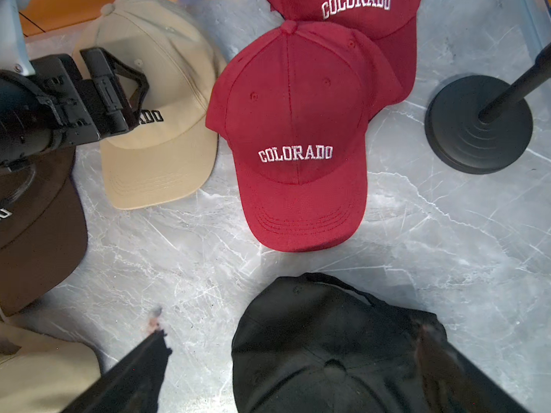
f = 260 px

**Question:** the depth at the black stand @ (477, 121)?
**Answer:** Roughly 28.1 centimetres from the viewpoint.

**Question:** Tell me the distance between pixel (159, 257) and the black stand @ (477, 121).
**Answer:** Close to 42.6 centimetres.

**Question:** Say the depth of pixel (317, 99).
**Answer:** Looks like 23.5 centimetres.

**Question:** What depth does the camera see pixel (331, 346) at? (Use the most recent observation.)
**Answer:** Looks like 19.9 centimetres.

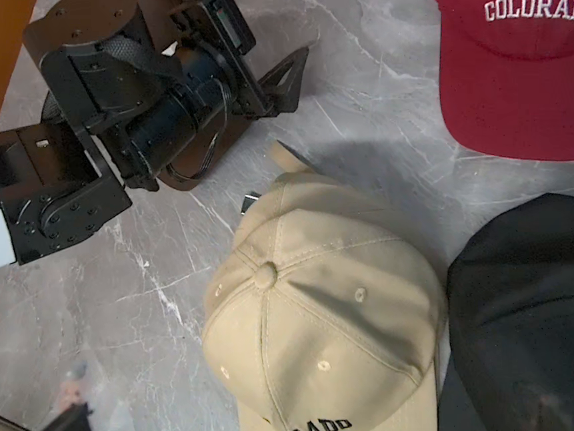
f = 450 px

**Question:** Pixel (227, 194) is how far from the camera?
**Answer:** 50.2 centimetres.

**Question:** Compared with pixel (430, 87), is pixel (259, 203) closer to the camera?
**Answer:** yes

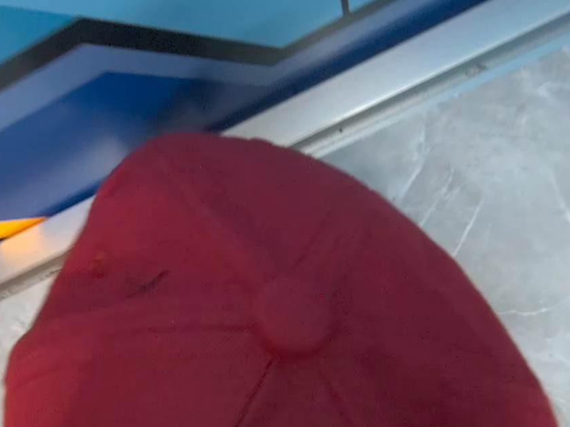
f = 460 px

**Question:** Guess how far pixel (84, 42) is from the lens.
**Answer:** Looks like 17.0 centimetres.

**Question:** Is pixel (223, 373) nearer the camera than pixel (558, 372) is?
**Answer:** yes

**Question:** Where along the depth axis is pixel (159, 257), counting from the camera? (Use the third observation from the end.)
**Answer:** About 35.5 centimetres.

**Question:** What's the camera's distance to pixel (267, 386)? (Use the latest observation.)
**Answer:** The depth is 9.1 centimetres.

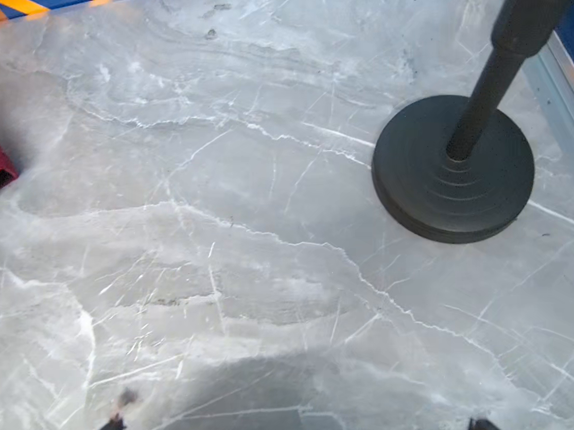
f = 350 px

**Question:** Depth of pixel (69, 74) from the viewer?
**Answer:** Approximately 37.1 centimetres.

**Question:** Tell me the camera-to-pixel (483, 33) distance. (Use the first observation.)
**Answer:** Estimated at 31.4 centimetres.

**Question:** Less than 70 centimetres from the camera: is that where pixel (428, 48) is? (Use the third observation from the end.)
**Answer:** yes

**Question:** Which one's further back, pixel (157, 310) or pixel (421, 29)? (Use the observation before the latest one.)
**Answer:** It would be pixel (421, 29).

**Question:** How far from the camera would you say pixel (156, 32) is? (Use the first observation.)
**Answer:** Close to 30.6 centimetres.

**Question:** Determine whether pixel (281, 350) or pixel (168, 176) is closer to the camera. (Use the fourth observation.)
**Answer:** Pixel (281, 350).

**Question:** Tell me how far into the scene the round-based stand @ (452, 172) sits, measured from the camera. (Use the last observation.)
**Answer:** Close to 24.8 centimetres.

